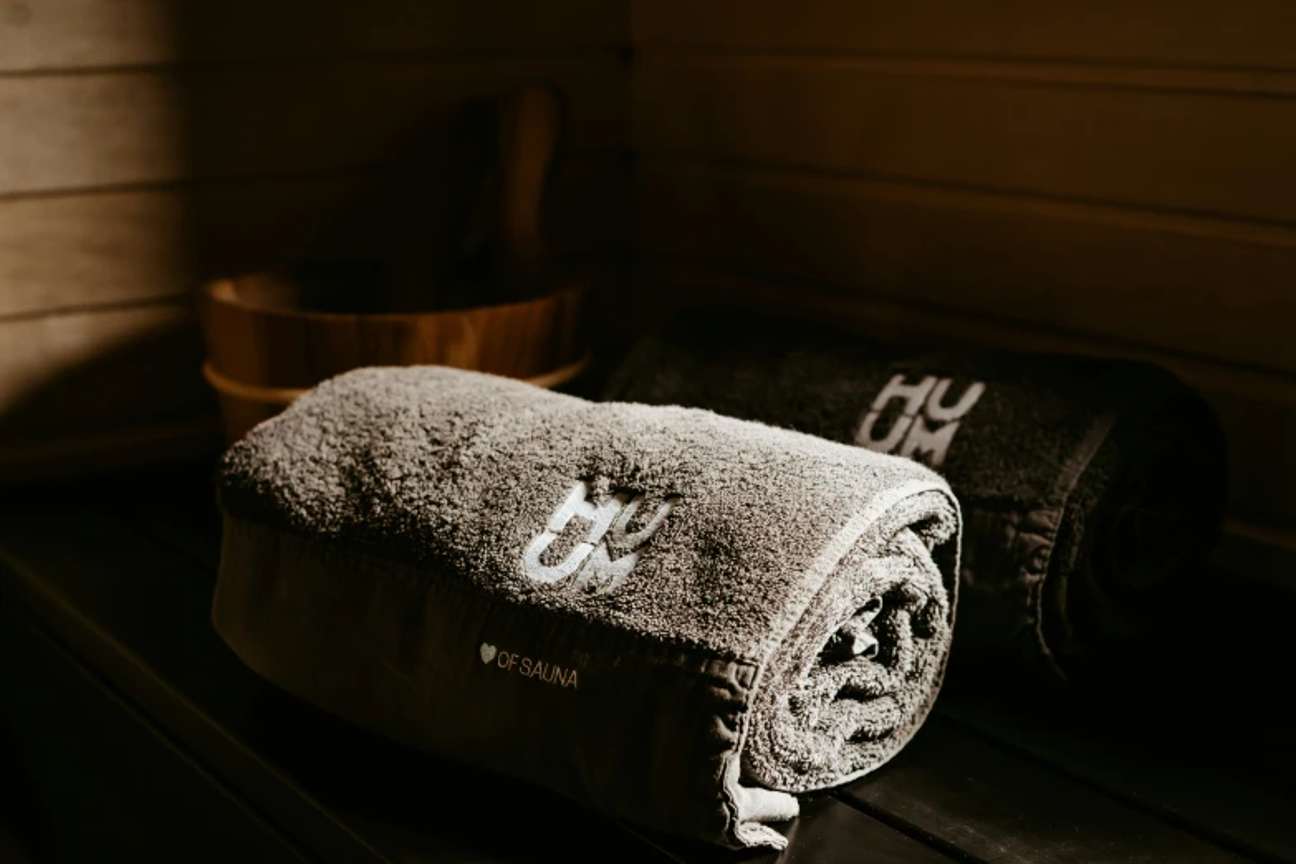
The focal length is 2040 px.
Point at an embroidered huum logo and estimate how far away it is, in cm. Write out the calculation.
Position in the image: (598, 542)
Edge pixels: (527, 573), (677, 500)
Apparent span = sqrt((677 - 527)^2 + (573 - 500)^2) = 167 px
True span ≈ 7.3 cm
Depth = focal length * true span / apparent span = 2040 * 7.3 / 167 = 89.2 cm
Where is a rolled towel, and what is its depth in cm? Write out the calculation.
Position in the image: (591, 593)
Edge pixels: (227, 520), (942, 659)
Apparent span = sqrt((942 - 227)^2 + (659 - 520)^2) = 728 px
True span ≈ 32.5 cm
Depth = focal length * true span / apparent span = 2040 * 32.5 / 728 = 91.1 cm
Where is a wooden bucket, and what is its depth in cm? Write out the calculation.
Position in the image: (335, 343)
Edge pixels: (209, 346), (583, 333)
Apparent span = sqrt((583 - 209)^2 + (346 - 333)^2) = 374 px
True span ≈ 21.7 cm
Depth = focal length * true span / apparent span = 2040 * 21.7 / 374 = 118.4 cm
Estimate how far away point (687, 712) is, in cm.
83.6
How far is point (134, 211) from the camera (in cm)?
131.6
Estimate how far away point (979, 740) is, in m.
0.983
